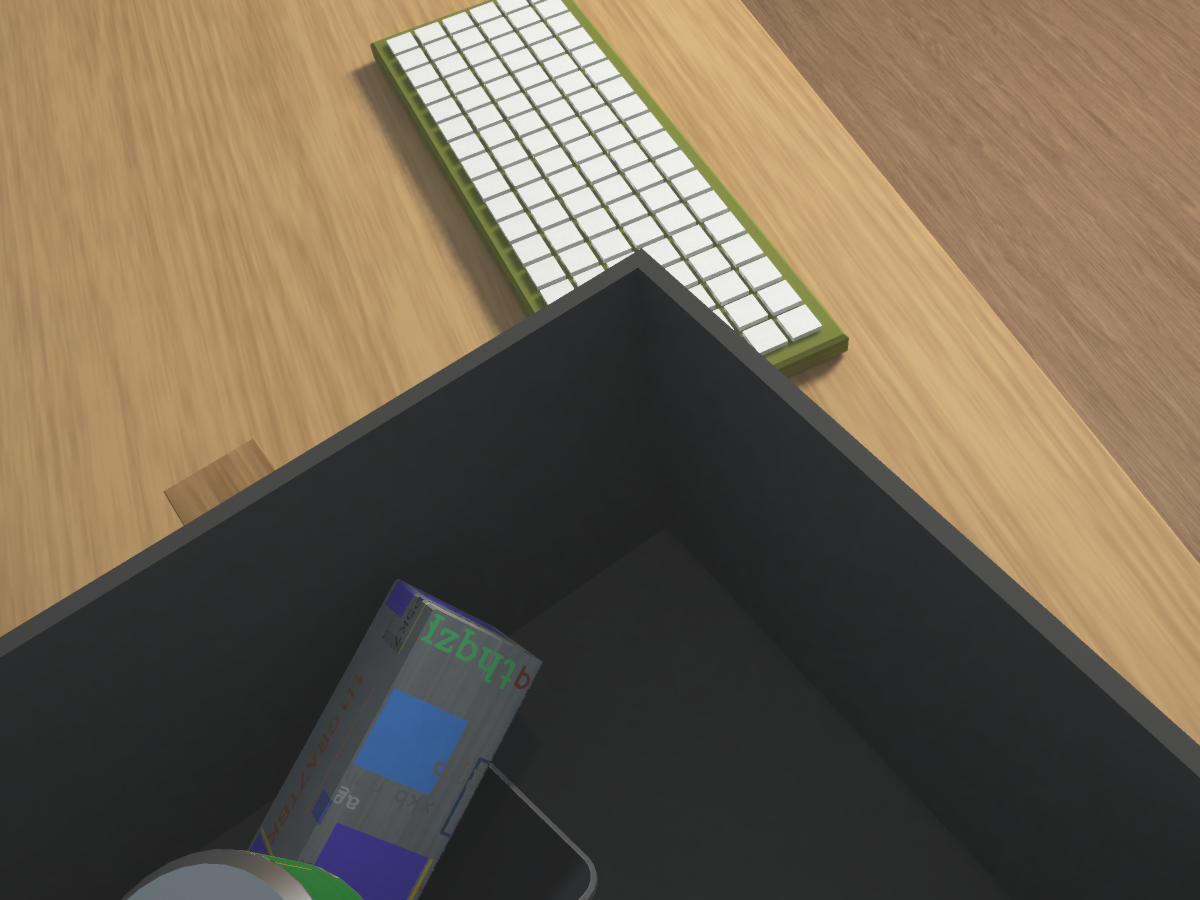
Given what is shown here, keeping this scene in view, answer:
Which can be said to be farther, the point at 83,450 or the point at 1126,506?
the point at 83,450

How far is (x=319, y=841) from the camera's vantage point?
352mm

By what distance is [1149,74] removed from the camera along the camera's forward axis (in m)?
1.907

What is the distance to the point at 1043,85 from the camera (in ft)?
6.295

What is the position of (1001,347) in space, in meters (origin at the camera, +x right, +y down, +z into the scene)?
(0.196, -0.050, 0.564)

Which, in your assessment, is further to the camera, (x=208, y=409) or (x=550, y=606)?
(x=208, y=409)

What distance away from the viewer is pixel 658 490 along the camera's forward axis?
49.5 centimetres

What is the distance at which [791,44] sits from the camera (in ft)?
6.722

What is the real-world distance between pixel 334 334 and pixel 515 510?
0.737 feet

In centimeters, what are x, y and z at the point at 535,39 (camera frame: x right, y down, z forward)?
(-4.0, -25.4, 71.6)

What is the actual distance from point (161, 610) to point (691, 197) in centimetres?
37.6

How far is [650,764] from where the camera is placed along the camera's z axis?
0.460 metres

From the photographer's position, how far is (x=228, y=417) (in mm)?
590

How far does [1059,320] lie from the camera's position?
5.361 feet

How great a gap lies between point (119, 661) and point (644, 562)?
0.753ft

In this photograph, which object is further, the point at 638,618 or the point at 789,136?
the point at 789,136

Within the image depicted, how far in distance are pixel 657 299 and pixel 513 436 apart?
0.070 m

